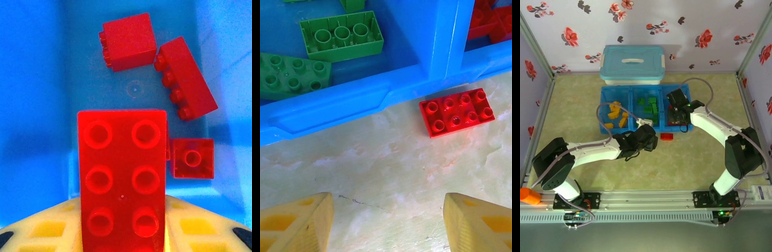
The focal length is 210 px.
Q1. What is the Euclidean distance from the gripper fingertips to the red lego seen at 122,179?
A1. roughly 1.1 inches

